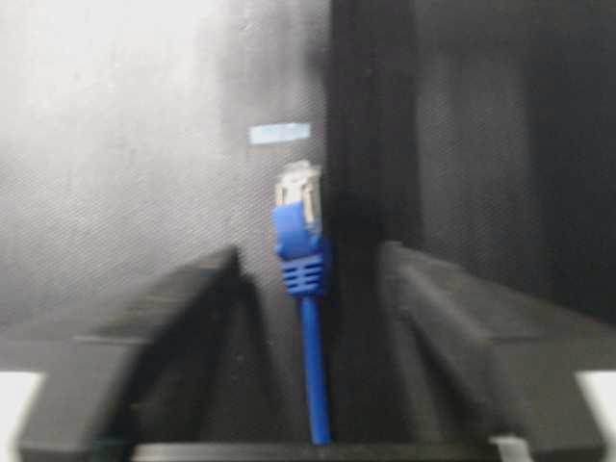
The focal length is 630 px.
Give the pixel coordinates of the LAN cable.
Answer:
[311, 367]

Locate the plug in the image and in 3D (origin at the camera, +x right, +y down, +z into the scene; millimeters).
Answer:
(298,207), at (-1, -8, 158)

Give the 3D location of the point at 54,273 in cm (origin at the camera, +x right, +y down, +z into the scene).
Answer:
(-6.8, 0.9, 17.1)

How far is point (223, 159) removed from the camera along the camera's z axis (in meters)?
0.179

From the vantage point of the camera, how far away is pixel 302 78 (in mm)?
185

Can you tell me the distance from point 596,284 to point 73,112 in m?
0.155

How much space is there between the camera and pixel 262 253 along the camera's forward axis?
169 mm

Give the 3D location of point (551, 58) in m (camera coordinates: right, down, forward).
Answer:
(0.072, -0.052, 0.180)

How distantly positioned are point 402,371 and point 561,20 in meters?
0.113

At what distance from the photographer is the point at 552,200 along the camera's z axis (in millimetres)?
167

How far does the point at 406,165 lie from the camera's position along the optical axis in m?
0.174

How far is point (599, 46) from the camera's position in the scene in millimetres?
180

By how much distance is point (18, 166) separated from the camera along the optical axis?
183mm

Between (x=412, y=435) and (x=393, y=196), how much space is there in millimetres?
63

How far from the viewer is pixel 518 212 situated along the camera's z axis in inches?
6.55

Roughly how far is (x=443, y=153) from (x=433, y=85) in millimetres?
22
